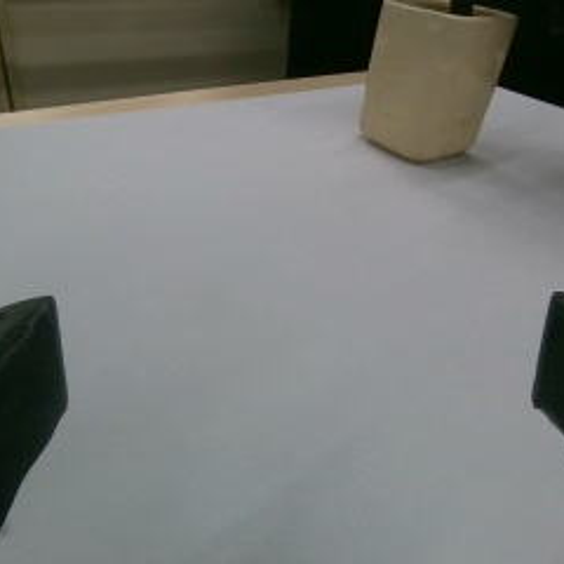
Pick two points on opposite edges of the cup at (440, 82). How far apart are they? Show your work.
Actual span ≈ 9.7 cm
Endpoints: (370, 66), (491, 94)
Span in the image = √((491 − 370)² + (94 − 66)²) = 124 px
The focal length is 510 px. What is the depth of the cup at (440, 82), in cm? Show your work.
Depth = focal length × actual span ÷ span in the image = 510 × 9.7 ÷ 124 = 39.9 cm
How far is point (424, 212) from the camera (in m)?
0.348
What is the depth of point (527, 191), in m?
0.391
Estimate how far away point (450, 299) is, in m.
0.270
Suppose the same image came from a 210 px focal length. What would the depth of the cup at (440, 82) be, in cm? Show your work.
Depth = focal length × actual span ÷ span in the image = 210 × 9.7 ÷ 124 = 16.4 cm
